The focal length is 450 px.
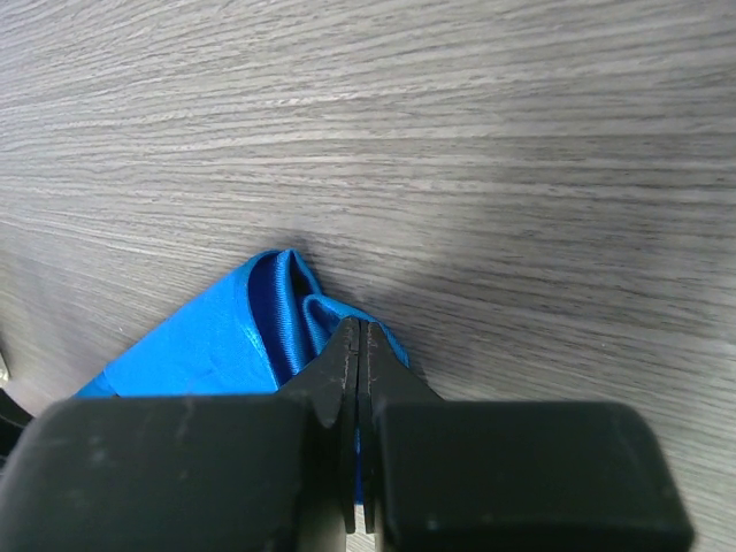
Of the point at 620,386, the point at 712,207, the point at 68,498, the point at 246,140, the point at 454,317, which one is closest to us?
the point at 68,498

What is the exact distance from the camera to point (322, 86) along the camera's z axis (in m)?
0.134

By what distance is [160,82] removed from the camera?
0.176m

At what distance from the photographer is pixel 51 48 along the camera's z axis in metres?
0.216

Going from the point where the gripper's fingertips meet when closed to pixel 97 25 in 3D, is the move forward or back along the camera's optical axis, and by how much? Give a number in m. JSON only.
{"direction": "forward", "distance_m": 0.039}

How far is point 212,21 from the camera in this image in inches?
5.96

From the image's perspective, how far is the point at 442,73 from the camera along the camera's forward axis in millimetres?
113

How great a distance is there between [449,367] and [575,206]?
2.42 inches

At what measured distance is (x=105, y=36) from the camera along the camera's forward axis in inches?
7.40

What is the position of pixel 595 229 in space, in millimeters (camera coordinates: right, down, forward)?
(52, -11, 104)

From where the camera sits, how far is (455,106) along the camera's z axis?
114 mm

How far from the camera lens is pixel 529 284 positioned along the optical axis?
0.117m

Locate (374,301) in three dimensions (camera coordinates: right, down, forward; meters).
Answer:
(0.002, 0.009, 0.149)

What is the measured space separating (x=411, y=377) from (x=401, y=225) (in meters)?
0.054

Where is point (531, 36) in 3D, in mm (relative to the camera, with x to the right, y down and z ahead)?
(36, -53, 99)

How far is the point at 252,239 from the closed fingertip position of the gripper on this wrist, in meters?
0.058

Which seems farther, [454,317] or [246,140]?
[246,140]

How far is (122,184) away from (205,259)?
0.209 feet

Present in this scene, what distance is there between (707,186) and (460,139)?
54 mm

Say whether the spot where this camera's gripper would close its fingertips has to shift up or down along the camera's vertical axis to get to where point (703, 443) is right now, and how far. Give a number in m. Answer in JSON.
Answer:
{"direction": "down", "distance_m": 0.022}

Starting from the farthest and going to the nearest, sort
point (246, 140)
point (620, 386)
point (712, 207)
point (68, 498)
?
point (246, 140) → point (620, 386) → point (712, 207) → point (68, 498)

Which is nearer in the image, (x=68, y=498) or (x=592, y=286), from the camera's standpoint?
(x=68, y=498)

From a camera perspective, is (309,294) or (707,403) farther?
(309,294)

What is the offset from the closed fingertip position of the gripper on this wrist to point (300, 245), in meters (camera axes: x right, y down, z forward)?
(-0.022, -0.029, 0.010)

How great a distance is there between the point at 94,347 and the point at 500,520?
1.091 ft

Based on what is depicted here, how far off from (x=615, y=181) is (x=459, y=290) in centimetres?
4.9

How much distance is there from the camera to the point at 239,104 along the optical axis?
155 mm
